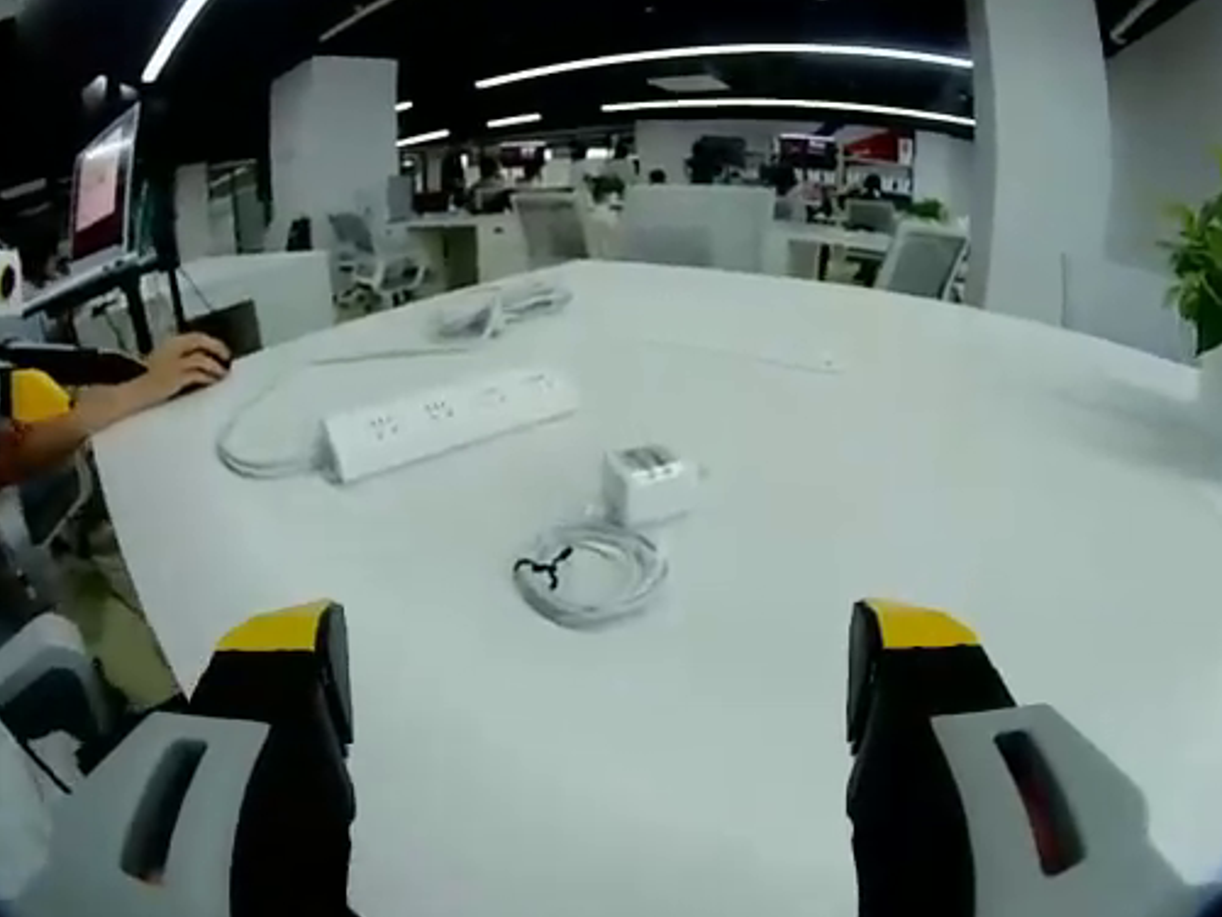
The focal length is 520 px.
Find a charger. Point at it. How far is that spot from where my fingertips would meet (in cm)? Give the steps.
Where the fingertips would meet: at (642, 601), depth ≈ 12.8 cm
Charger: at (647, 484), depth ≈ 28.1 cm
Ahead = object depth − fingertip depth = 28.1 − 12.8 = 15.3 cm
Right of the fingertips ≈ 1.5 cm
Down from the fingertips ≈ -0.4 cm
Distance = √(ahead² + right² + down²) = √(15.3² + 1.5² + (-0.4)²) = 15.4 cm
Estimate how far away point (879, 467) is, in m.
0.342
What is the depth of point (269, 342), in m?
1.929
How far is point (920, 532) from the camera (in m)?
0.268
